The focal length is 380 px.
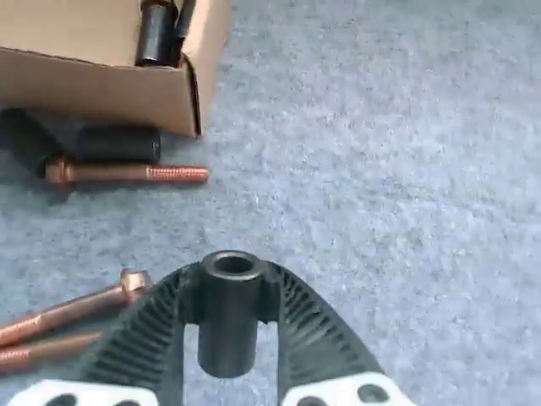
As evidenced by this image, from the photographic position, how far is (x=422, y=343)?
18.3 cm

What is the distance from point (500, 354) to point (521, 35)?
20.0cm

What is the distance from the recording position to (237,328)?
11.3cm

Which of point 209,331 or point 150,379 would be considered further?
point 209,331

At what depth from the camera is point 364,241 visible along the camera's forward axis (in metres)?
0.196

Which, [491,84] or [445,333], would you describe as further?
[491,84]

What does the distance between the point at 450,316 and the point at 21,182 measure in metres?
0.219

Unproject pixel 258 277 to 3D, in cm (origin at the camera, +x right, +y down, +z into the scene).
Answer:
(-0.2, 2.3, 11.0)

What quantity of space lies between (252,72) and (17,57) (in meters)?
0.116

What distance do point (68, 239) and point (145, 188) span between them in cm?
4.2

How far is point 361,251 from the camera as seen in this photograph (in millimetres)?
194

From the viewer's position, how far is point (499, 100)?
232 mm

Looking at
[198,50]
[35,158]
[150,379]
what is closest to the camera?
[150,379]

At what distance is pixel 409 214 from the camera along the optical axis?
0.203 m

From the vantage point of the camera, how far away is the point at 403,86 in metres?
0.228

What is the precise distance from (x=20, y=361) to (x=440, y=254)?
200 millimetres

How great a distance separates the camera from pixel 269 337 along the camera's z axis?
17.7 centimetres

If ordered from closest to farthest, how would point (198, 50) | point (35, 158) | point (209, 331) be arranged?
point (209, 331)
point (198, 50)
point (35, 158)

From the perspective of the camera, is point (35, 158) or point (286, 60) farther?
point (286, 60)

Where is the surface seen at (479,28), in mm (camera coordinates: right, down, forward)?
(138, -108, 249)

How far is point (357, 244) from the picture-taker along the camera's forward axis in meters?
0.195

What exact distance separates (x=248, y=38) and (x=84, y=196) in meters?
0.128

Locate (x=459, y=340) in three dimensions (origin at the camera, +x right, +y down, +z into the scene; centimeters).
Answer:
(9.3, 6.9, 18.5)
